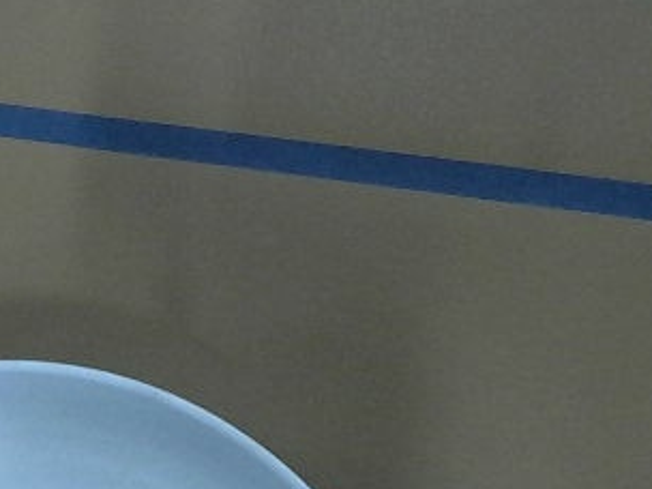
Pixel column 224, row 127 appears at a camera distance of 28.7 centimetres.
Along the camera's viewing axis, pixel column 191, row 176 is 28.7 centimetres out.
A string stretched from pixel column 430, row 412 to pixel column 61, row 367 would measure 10.4 centimetres.
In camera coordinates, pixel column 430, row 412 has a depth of 28.6 centimetres.
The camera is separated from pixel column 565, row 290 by 28.5 centimetres.
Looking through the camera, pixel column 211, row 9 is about 28.8 centimetres away.
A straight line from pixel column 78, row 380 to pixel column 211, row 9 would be 11.4 centimetres long.
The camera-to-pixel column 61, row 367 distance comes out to 26.6 centimetres.
